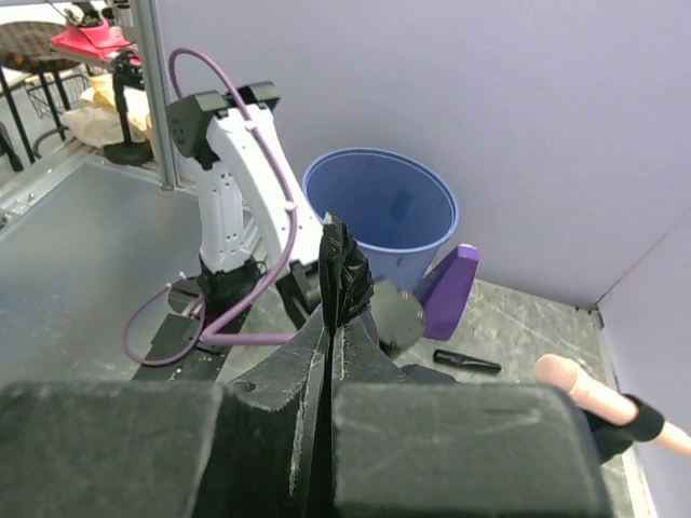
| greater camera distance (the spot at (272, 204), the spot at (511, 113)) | The spot at (511, 113). |
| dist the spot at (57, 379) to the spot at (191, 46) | 595mm. |
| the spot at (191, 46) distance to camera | 751mm. |
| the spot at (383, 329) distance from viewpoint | 349mm. |
